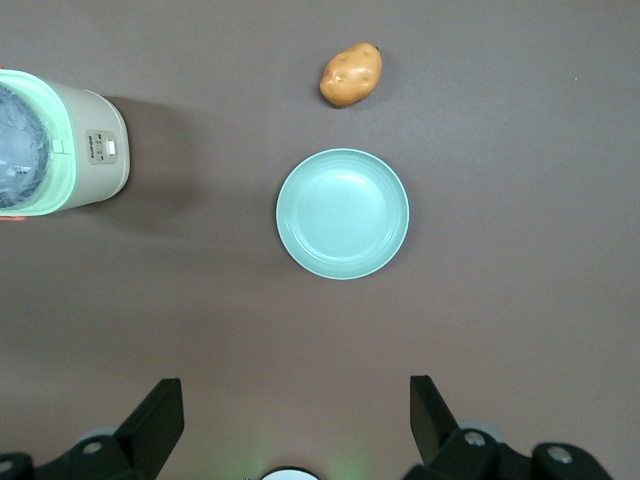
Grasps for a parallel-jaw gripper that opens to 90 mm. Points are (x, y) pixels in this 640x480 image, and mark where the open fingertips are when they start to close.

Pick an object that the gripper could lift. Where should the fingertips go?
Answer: [[338, 47], [365, 106]]

